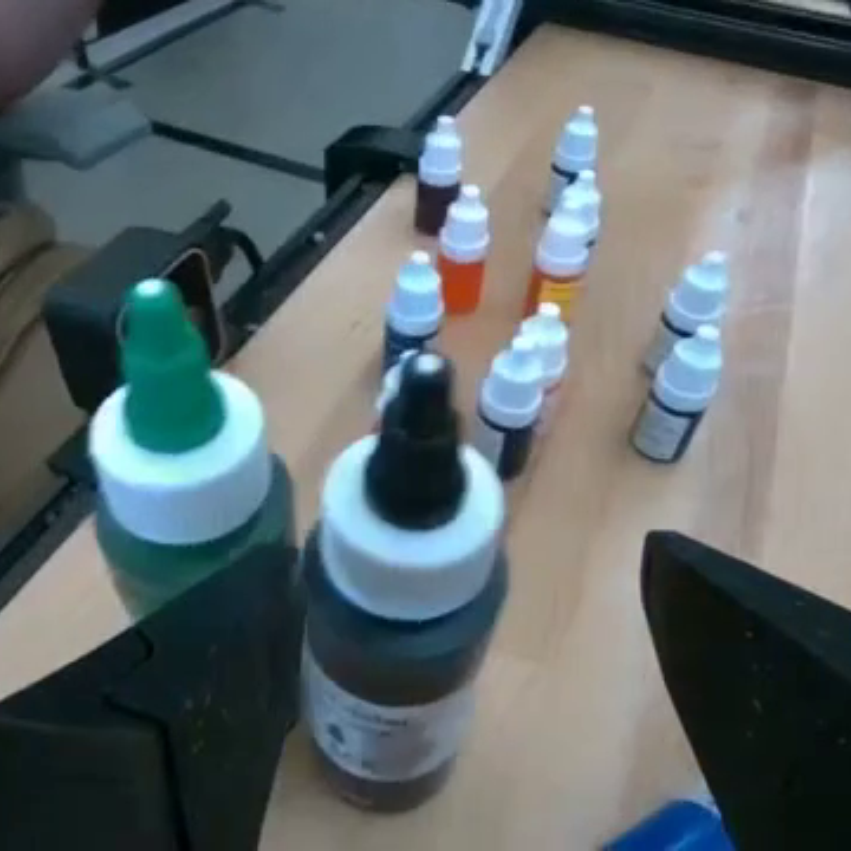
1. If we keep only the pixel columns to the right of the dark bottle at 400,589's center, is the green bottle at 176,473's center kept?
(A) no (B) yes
A
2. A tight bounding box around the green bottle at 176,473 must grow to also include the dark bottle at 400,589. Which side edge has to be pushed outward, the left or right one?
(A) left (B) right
B
